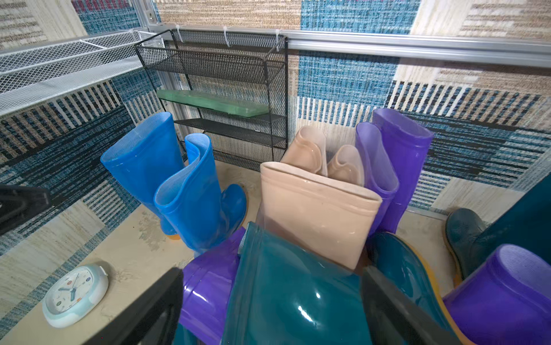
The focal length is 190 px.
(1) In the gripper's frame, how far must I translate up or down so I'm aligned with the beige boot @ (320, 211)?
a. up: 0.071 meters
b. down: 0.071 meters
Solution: b
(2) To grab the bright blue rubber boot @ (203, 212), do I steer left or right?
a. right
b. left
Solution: b
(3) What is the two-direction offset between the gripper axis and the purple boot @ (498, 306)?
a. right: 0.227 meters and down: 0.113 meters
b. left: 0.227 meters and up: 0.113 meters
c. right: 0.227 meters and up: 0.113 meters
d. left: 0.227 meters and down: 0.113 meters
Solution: a
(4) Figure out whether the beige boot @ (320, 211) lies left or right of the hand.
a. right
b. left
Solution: a
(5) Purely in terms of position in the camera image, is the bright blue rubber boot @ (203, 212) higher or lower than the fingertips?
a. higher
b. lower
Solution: a
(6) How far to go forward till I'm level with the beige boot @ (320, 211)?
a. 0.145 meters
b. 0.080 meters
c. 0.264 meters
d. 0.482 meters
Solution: a
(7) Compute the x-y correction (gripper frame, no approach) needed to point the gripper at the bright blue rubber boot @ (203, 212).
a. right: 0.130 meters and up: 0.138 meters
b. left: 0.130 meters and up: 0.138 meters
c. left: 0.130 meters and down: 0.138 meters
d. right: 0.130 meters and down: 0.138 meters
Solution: c
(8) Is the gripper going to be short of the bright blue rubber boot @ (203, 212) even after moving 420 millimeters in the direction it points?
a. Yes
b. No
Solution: b
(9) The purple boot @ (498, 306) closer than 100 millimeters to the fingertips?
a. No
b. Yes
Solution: a
